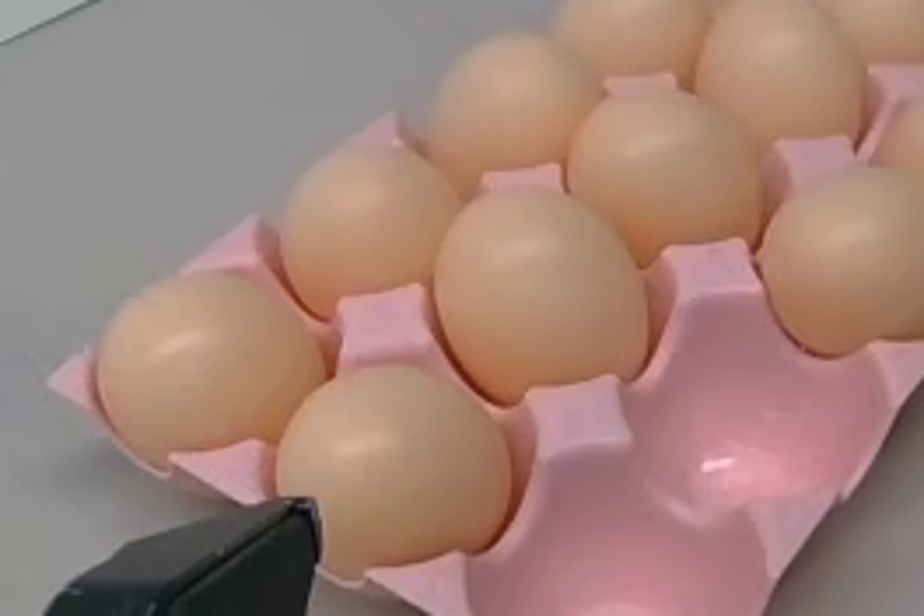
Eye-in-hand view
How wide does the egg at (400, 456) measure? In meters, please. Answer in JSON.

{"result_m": 0.038}

